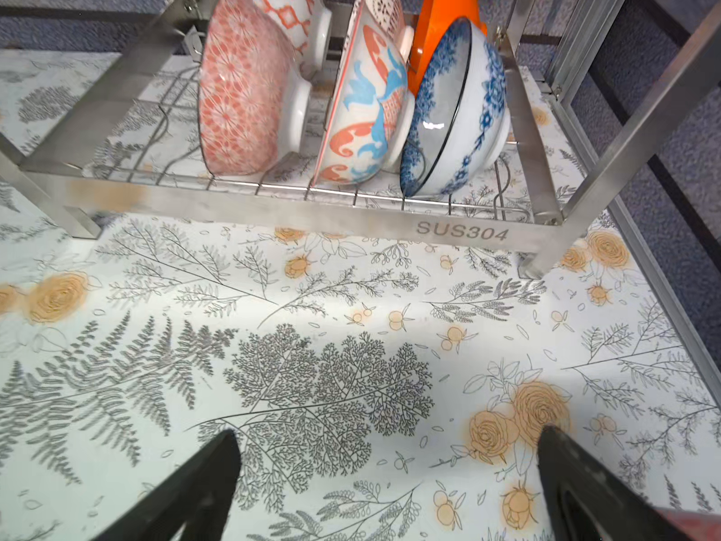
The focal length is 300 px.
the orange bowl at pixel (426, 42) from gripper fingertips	28.8 centimeters
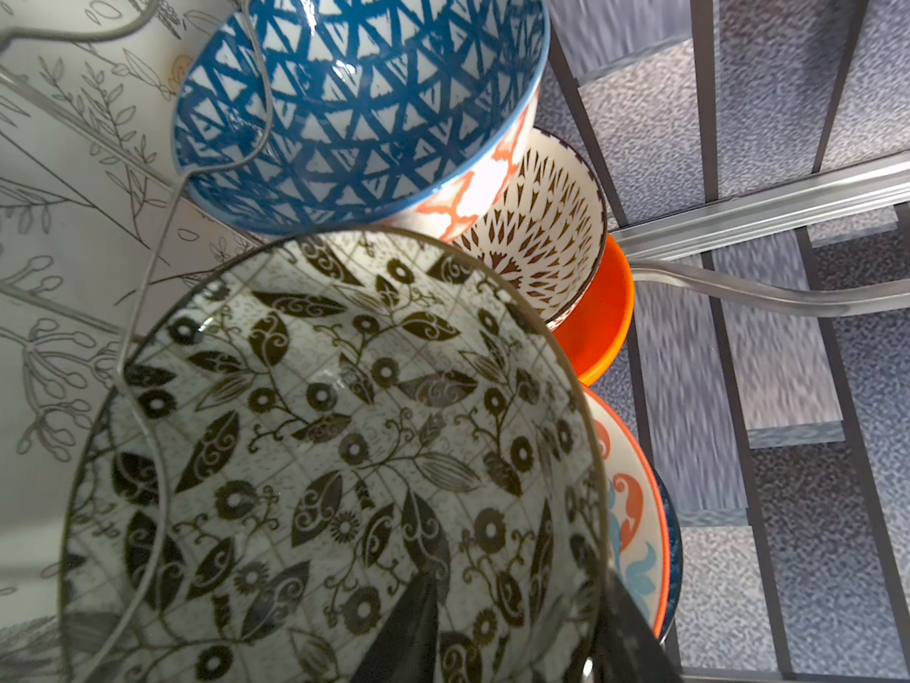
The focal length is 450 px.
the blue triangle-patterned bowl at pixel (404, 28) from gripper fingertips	18.5 centimeters
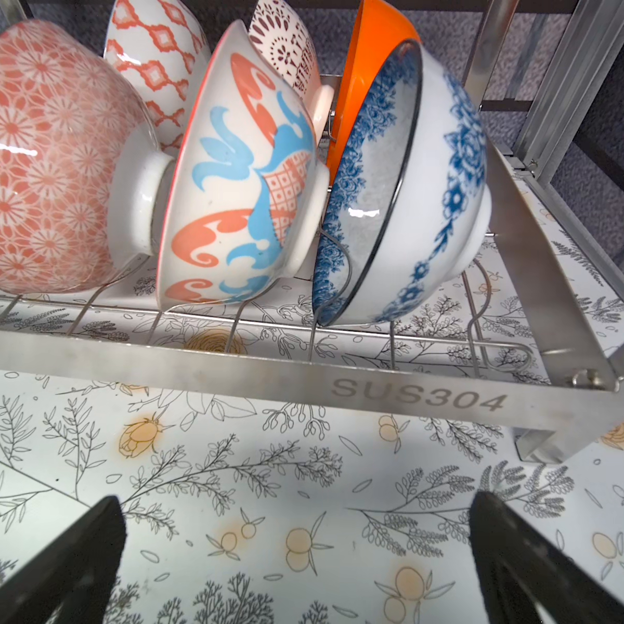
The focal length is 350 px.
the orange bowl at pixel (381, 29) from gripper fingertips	23.3 centimeters
